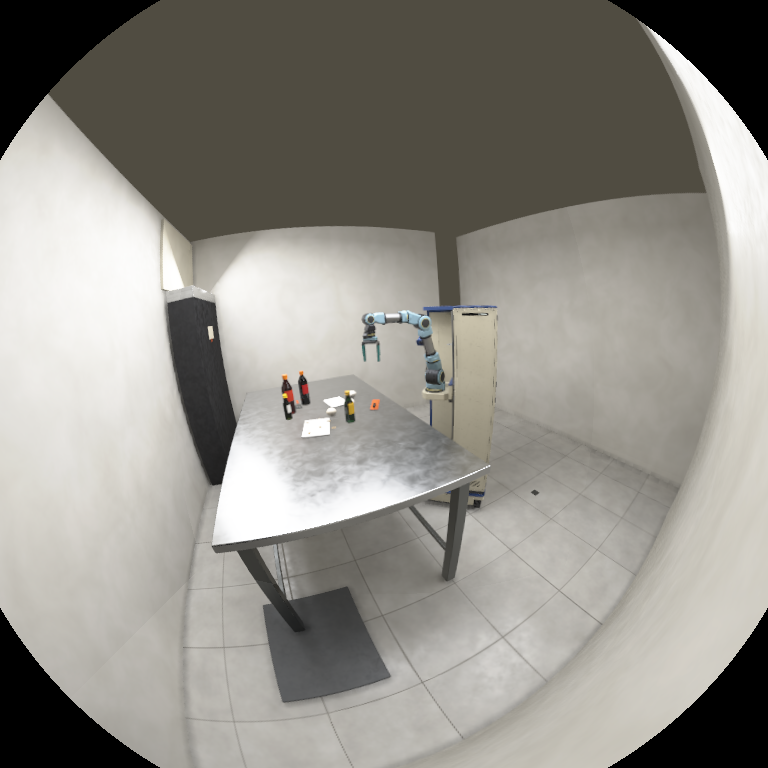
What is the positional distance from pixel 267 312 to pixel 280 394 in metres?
1.321

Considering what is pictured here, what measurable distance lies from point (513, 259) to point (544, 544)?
10.171ft

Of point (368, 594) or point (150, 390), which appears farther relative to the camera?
point (150, 390)

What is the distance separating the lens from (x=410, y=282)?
3.521 meters

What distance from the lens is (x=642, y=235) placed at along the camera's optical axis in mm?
1305

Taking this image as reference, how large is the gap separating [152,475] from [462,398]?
2042 millimetres

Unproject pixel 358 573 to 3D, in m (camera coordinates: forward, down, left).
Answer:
(1.337, 1.147, 0.154)

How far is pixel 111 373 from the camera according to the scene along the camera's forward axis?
902 millimetres

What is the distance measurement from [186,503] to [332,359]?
236.4 cm

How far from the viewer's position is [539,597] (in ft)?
3.176

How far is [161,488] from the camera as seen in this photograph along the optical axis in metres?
1.230

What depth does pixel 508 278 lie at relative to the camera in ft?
9.917

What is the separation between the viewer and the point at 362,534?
166.8cm

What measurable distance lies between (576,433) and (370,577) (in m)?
2.607

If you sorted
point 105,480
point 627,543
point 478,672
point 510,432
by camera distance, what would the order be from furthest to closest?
1. point 510,432
2. point 627,543
3. point 105,480
4. point 478,672

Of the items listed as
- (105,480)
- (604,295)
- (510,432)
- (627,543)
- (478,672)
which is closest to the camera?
(478,672)

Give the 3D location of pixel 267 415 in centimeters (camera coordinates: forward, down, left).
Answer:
(166.6, 21.0, 77.8)

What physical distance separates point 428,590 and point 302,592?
0.727m

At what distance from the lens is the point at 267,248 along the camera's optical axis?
8.847ft

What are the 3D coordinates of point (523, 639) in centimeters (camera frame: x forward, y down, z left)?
(75.3, 125.5, -68.5)

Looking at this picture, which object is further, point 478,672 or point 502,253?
point 502,253

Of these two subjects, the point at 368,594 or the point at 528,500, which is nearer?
the point at 368,594

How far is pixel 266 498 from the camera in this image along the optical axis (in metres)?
0.853
